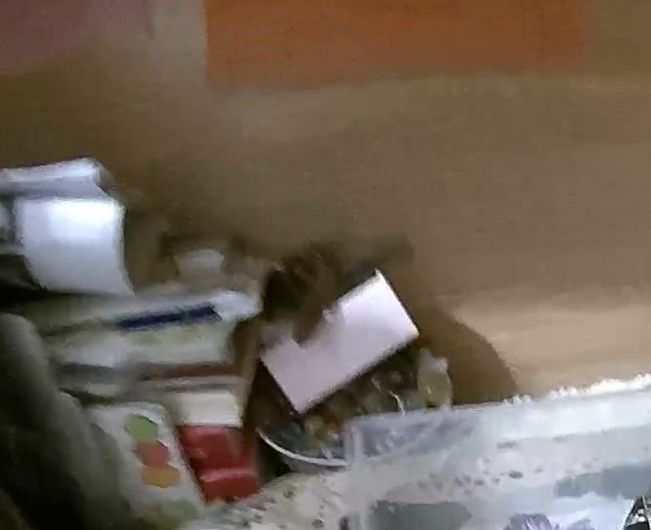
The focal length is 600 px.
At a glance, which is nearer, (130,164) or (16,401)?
(16,401)

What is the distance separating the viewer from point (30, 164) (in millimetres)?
315

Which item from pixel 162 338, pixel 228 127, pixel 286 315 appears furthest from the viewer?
pixel 228 127

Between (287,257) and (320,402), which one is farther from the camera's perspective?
(287,257)

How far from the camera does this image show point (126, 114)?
0.310 metres

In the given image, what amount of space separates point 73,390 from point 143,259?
0.242 ft

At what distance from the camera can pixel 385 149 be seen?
1.063 feet

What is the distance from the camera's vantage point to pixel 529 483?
0.915 feet

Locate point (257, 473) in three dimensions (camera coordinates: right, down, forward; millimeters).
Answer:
(-36, 98, 277)

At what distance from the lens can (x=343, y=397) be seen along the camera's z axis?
296 mm

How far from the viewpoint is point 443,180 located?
1.088 ft

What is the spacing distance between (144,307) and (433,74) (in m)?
0.187

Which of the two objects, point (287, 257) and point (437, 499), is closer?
point (437, 499)

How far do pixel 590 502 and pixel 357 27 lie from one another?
0.273m

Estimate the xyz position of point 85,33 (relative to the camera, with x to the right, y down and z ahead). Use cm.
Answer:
(-13.6, -12.6, 29.0)

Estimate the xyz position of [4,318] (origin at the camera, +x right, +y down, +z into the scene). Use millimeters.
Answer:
(-123, 14, 202)

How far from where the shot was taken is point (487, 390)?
386 mm

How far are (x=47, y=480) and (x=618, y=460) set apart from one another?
282mm

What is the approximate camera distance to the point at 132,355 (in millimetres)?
229

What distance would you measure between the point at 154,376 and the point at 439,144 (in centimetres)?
19.2

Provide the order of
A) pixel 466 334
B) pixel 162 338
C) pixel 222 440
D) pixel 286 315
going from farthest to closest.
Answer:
1. pixel 466 334
2. pixel 286 315
3. pixel 222 440
4. pixel 162 338

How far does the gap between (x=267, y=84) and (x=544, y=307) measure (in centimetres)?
22.0

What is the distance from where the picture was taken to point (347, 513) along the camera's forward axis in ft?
0.837
